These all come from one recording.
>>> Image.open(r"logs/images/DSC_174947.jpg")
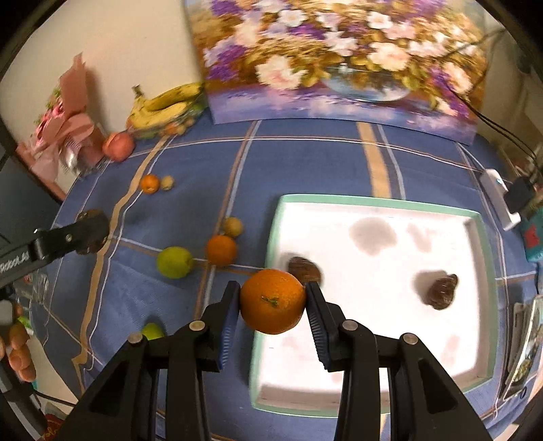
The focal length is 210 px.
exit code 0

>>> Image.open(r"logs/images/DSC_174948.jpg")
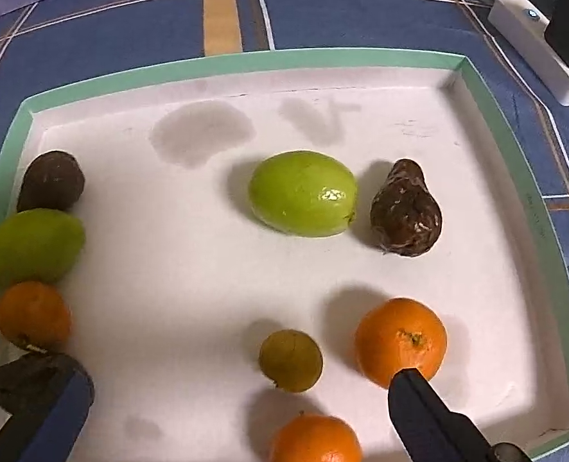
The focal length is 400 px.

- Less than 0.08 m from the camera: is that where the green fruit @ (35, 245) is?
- No.
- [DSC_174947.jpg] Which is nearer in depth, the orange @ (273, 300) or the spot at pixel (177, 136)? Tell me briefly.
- the orange @ (273, 300)
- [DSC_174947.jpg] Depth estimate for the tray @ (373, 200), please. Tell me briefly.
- Approximately 0.221 m.
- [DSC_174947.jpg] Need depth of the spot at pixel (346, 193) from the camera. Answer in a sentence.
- I'd say 0.254 m.
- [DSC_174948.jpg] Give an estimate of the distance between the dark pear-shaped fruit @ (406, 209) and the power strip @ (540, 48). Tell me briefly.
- Approximately 0.241 m.
